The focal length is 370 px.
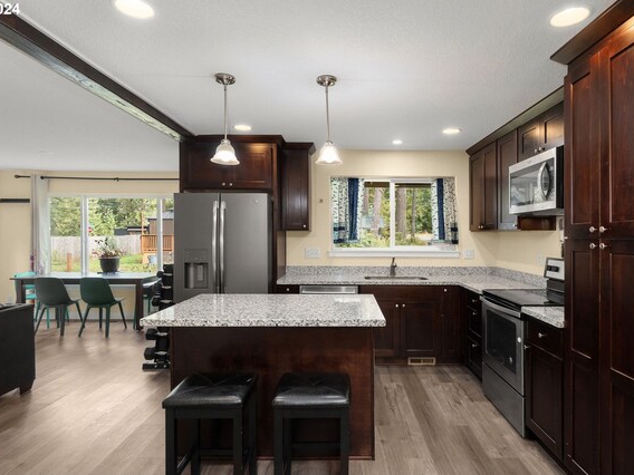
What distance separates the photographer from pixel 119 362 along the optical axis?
4020 mm

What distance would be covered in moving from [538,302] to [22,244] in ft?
23.6

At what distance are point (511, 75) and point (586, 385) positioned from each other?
189 cm

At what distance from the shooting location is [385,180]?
4511mm

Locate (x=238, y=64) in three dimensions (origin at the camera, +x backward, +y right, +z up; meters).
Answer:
(-2.25, -0.48, 1.06)

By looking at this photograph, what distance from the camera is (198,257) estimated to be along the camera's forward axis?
3455 mm

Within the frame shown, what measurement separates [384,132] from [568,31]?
1.89 m

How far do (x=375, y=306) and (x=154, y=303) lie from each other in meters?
2.47

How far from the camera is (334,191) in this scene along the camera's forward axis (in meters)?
4.46

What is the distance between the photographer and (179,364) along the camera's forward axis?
2.22 metres

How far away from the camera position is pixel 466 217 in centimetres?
439

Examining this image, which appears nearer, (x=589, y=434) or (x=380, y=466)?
(x=589, y=434)

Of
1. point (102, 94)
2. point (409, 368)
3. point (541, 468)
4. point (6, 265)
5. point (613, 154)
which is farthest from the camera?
point (6, 265)

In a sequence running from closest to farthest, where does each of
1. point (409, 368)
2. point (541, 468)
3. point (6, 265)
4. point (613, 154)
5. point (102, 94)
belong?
point (613, 154)
point (541, 468)
point (102, 94)
point (409, 368)
point (6, 265)

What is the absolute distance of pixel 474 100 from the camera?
2.79 meters

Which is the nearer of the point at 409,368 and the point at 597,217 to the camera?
the point at 597,217

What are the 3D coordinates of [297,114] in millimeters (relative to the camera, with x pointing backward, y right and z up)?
(-3126, -164, 1052)

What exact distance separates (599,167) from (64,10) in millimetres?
2673

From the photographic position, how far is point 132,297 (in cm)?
602

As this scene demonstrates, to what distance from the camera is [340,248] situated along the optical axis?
4498 mm

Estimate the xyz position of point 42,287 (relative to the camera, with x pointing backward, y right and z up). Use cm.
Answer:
(-501, -368, -67)

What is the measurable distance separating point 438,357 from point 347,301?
1.95 m

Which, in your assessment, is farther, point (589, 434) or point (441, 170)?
point (441, 170)
